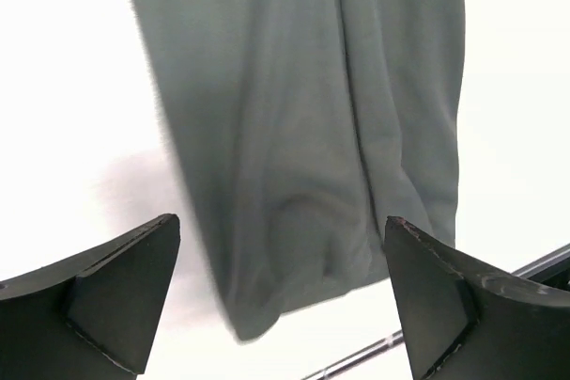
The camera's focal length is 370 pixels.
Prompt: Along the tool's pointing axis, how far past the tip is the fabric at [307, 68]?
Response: The fabric at [307, 68]: 114 millimeters.

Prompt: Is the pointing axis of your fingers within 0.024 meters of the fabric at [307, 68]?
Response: yes

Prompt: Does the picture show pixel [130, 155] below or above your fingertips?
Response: In the picture, pixel [130, 155] is above the fingertips.

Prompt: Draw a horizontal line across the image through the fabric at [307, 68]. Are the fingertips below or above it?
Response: In the image, the fingertips are below the fabric at [307, 68].

